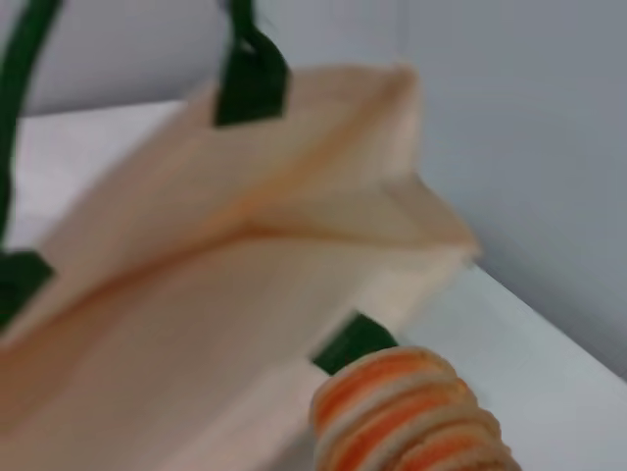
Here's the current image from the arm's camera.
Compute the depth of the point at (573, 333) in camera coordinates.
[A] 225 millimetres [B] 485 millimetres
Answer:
[B]
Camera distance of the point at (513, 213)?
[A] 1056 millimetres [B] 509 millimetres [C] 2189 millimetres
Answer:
[B]
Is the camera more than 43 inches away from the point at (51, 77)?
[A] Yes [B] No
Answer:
[B]
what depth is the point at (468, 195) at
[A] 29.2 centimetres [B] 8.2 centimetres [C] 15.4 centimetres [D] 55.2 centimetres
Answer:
[D]
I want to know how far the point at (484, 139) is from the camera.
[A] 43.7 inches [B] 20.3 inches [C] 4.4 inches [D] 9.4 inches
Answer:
[B]
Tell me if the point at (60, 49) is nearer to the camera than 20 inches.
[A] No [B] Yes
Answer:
[A]
